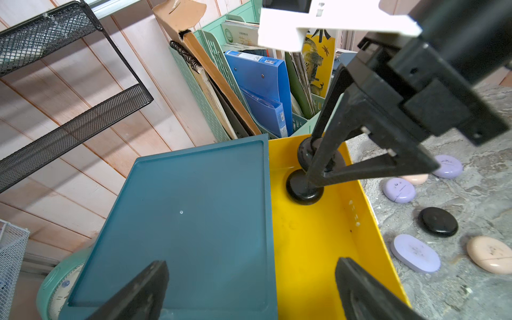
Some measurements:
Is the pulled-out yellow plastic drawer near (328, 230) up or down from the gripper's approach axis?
down
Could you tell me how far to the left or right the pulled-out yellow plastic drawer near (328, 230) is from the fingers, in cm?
8.8 cm to the right
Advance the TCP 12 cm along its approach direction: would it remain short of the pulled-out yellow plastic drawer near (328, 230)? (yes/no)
no
